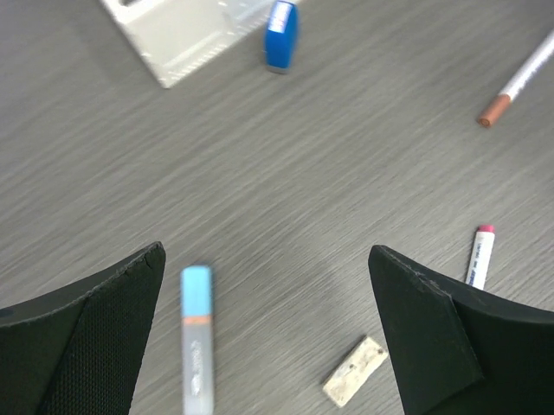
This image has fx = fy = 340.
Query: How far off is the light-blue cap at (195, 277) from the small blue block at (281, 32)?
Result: approximately 8.5 inches
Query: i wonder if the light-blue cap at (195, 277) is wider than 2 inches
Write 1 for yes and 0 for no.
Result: 0
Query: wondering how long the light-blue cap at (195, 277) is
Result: approximately 1.6 inches
